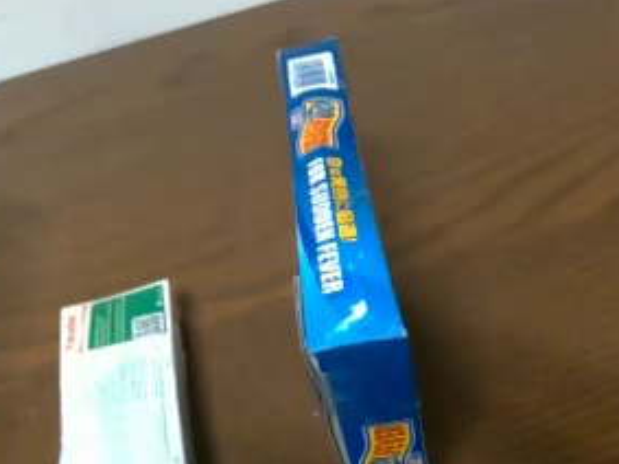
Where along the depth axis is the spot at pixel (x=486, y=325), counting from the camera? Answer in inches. Estimated at 12 in.
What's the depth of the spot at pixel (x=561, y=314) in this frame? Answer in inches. 12 in, roughly.
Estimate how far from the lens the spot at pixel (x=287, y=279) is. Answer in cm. Around 34 cm.
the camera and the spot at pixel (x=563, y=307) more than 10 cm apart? Yes
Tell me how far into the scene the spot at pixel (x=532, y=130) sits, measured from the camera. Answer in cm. It's 40 cm away.
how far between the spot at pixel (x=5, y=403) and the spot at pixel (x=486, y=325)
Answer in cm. Best guess: 22 cm.
